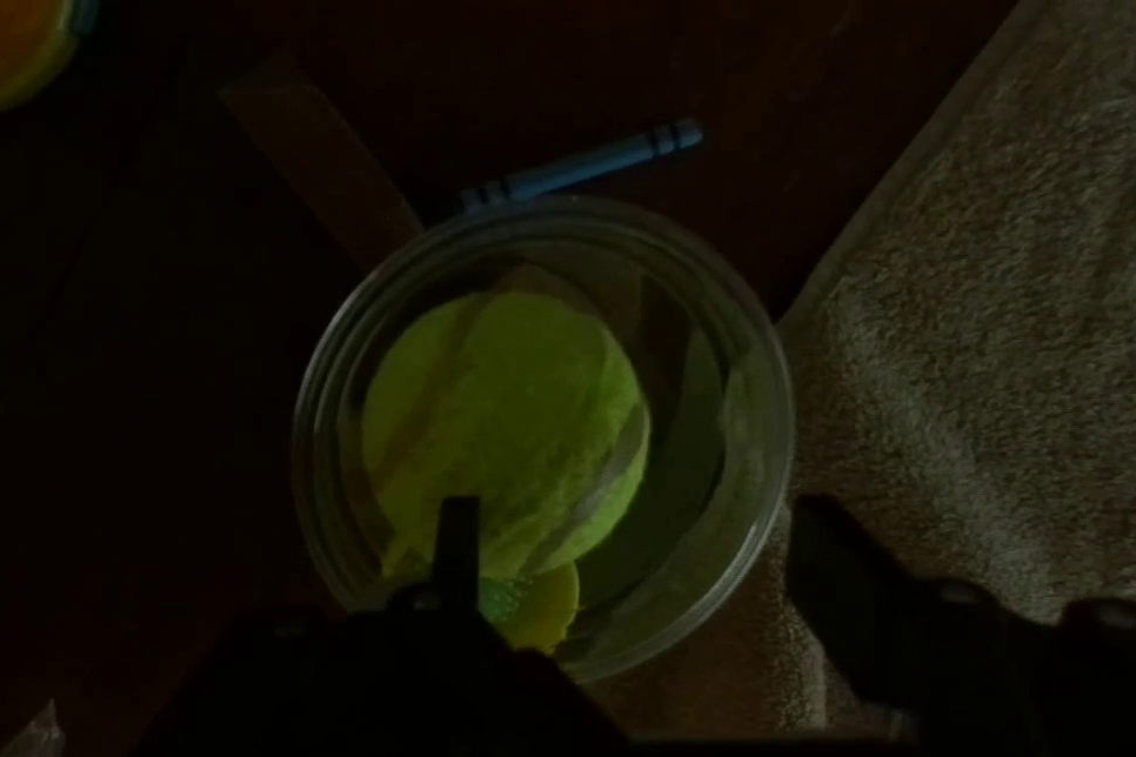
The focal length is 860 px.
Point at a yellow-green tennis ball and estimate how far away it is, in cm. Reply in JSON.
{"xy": [507, 419], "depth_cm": 16.5}
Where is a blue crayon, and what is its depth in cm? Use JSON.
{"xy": [669, 139], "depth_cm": 25.4}
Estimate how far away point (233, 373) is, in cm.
25.8
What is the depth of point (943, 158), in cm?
26.8
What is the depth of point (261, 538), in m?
0.273
